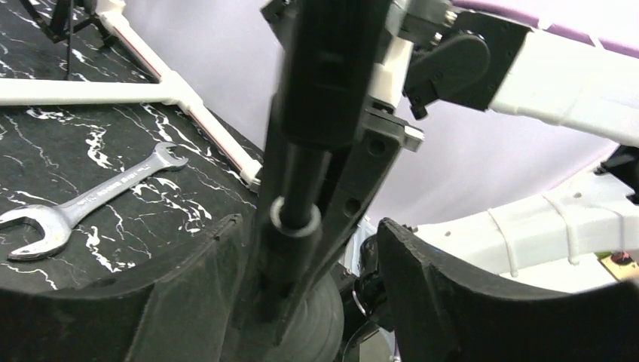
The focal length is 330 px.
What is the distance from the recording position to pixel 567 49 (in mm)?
212

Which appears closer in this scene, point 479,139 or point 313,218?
point 313,218

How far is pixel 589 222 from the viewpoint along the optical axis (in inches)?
10.91

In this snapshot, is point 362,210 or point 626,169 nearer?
point 362,210

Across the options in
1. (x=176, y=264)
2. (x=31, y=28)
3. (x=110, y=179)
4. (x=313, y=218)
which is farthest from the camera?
(x=31, y=28)

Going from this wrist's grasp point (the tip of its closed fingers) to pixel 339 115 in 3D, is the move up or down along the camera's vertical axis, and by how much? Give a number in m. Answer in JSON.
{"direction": "up", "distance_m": 0.032}

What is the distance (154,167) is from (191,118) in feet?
0.499

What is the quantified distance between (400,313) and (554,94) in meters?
0.209

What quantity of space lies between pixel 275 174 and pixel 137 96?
363mm

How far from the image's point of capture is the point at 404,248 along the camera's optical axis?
105 millimetres

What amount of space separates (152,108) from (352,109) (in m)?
0.479

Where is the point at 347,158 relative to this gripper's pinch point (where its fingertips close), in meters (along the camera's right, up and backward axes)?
(0.019, 0.030, -0.010)

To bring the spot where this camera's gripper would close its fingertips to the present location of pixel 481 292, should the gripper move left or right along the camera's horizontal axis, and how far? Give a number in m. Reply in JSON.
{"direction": "right", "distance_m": 0.036}

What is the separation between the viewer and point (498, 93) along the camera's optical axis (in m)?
0.220

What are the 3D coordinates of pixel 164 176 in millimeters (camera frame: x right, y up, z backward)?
(-181, 10, -395)

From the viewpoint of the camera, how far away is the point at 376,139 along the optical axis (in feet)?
0.495

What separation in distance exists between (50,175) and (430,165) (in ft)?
1.772

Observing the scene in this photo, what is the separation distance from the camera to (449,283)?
2.90 inches

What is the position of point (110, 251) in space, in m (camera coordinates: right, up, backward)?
(-0.184, -0.061, -0.291)

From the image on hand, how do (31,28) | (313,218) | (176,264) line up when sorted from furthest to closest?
(31,28) > (313,218) > (176,264)

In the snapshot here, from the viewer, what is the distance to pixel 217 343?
0.112 meters

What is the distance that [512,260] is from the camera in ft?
1.006

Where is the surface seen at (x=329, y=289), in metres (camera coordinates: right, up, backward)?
(0.012, -0.078, -0.242)

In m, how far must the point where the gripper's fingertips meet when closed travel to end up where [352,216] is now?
0.027

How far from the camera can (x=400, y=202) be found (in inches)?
25.10

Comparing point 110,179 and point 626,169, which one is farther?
point 110,179

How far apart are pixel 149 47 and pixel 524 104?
0.586 meters
